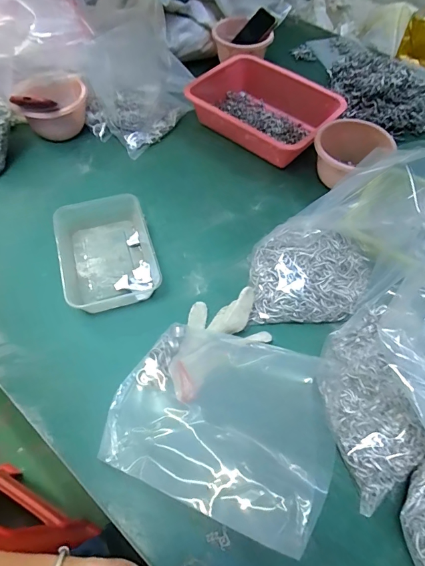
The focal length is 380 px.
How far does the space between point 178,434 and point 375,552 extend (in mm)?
268

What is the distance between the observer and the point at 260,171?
0.824 metres

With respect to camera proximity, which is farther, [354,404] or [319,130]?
[319,130]

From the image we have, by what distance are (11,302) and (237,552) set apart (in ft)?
1.619

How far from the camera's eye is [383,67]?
2.940 feet

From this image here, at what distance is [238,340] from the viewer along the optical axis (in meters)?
0.550

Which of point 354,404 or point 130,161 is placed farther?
point 130,161

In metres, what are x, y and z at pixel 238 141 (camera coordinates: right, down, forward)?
(0.058, -0.309, 0.840)

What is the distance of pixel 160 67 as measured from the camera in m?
0.914

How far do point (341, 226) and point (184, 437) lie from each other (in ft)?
1.245

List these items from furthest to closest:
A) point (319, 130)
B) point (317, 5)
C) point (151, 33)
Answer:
point (317, 5) > point (151, 33) > point (319, 130)

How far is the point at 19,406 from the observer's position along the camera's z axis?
1.761ft

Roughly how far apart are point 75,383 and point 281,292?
1.101 feet

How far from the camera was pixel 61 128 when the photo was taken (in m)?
0.813

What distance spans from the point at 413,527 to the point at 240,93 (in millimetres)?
893

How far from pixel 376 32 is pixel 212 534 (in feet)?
6.645

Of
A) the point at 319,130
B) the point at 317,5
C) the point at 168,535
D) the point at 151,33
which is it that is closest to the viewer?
the point at 168,535

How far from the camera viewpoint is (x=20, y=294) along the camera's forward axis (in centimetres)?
64.2

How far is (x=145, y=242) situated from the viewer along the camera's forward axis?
2.289ft

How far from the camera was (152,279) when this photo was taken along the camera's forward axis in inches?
25.35

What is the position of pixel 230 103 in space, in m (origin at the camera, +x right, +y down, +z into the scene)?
(0.043, -0.423, 0.901)

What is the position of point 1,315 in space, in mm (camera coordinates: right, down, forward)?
(-340, 52, 616)
